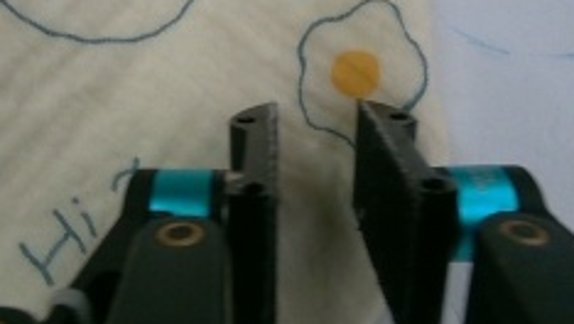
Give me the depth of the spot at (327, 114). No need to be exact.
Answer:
~107 mm
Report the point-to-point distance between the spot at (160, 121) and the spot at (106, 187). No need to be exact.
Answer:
~17 mm
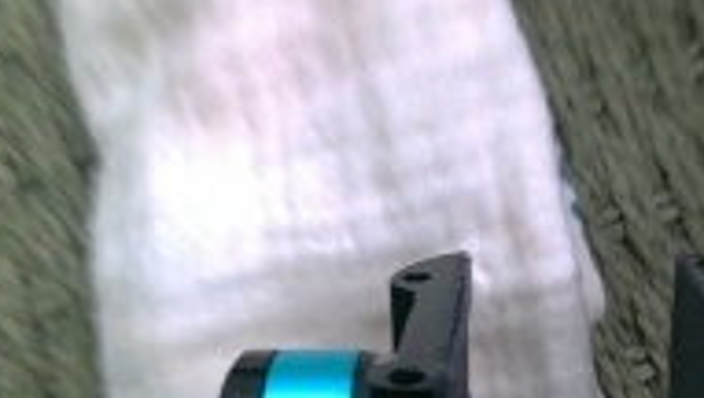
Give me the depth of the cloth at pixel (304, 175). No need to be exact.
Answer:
~141 mm
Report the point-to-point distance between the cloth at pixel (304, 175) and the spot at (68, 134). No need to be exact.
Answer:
~43 mm
